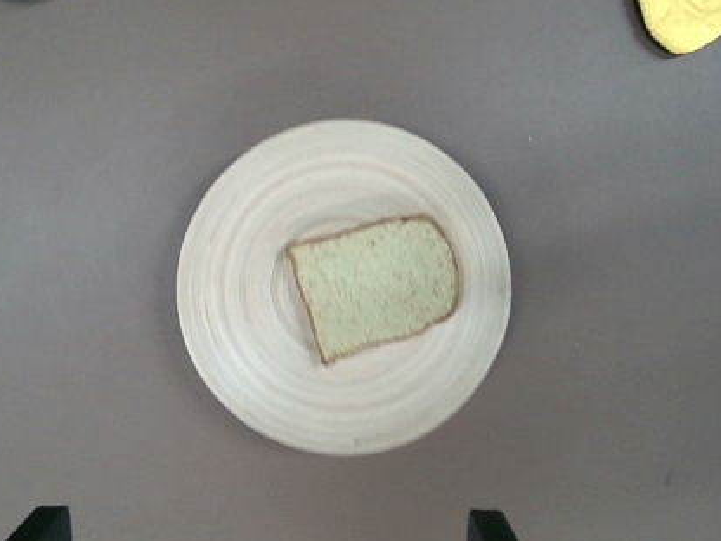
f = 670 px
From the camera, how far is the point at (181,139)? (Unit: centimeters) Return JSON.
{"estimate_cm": 61.5}

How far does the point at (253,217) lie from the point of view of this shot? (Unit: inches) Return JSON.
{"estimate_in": 24.5}

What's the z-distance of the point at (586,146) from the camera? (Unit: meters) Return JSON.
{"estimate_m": 0.670}

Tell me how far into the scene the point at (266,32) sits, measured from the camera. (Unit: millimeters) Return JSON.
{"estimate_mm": 619}

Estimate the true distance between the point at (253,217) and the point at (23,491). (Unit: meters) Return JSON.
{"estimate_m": 0.344}

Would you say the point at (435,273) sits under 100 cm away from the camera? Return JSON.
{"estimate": true}

